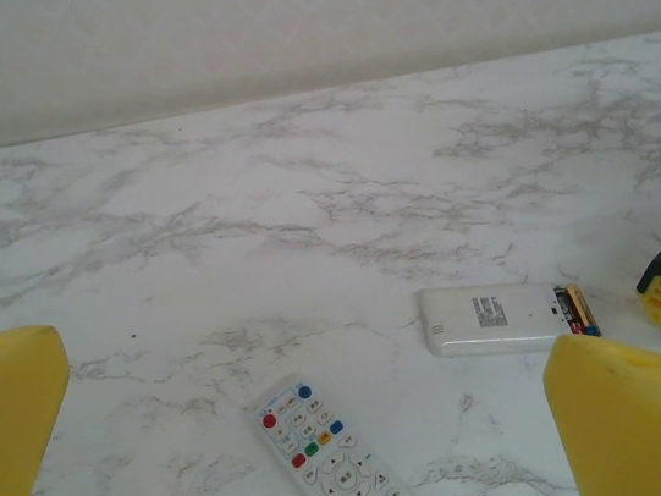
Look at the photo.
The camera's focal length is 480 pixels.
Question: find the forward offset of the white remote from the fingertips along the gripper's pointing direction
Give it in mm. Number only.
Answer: 118

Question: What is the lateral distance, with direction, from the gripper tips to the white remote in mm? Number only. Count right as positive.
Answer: 9

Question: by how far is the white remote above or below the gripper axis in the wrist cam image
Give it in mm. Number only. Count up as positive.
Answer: -210

